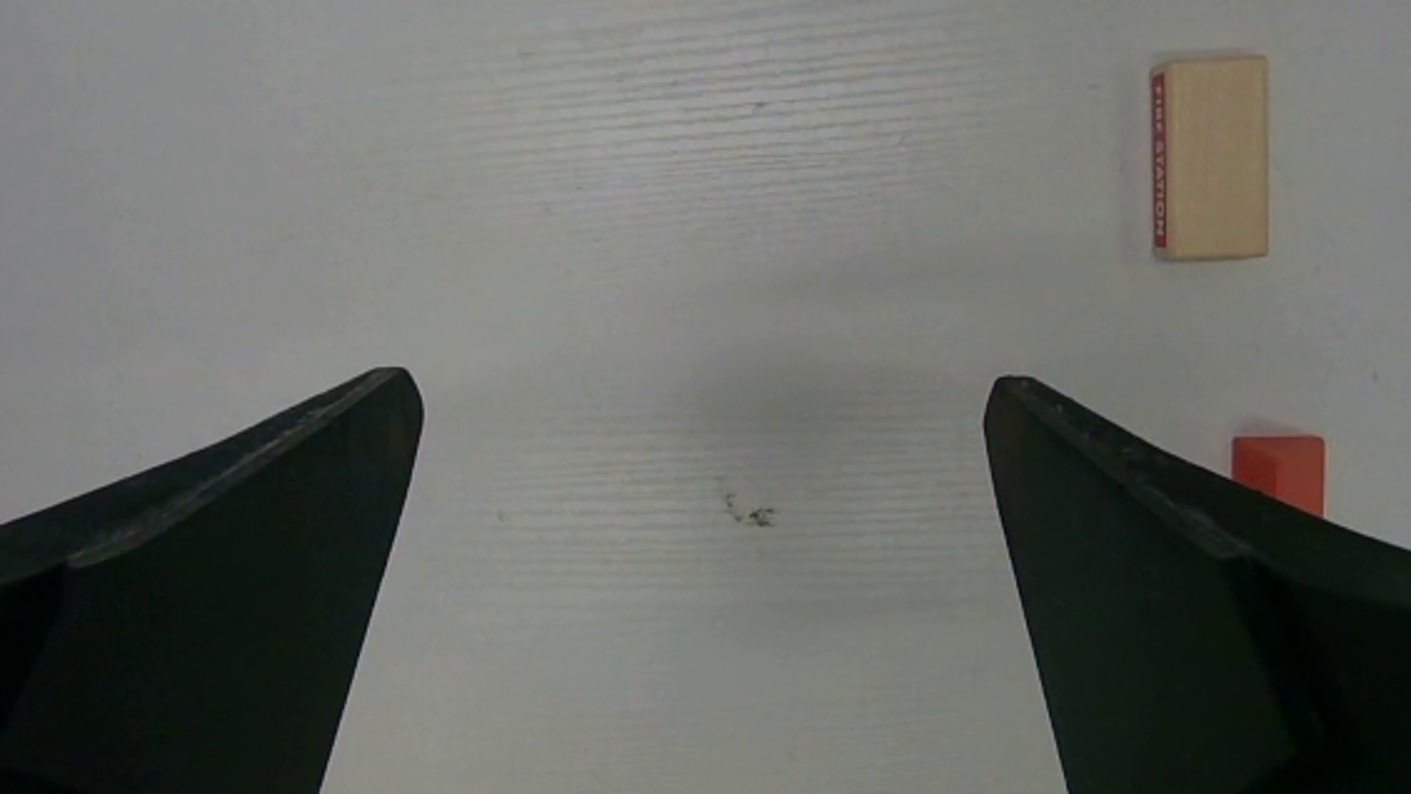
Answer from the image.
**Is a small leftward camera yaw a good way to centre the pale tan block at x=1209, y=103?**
No

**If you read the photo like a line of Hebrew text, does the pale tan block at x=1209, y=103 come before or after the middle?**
Before

